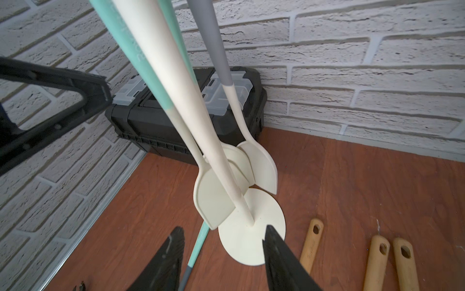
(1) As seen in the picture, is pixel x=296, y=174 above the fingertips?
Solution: yes
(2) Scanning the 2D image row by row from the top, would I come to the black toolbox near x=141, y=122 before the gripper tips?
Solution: yes
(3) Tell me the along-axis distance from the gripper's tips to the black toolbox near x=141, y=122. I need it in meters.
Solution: 0.311m
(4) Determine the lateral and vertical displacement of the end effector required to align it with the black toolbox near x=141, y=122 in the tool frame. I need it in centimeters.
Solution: 20.4cm to the left and 4.9cm down
